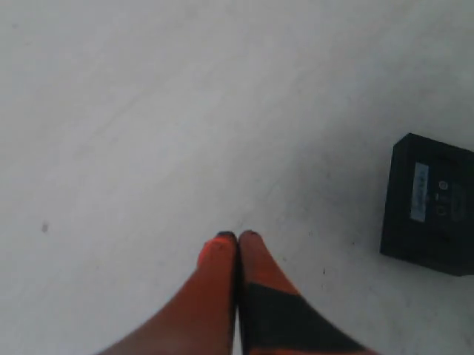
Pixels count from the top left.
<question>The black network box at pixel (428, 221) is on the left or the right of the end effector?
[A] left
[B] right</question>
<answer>B</answer>
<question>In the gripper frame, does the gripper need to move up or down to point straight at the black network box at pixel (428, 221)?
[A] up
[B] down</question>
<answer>B</answer>
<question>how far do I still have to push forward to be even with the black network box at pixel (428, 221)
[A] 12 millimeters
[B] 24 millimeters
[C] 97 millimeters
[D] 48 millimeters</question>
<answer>C</answer>
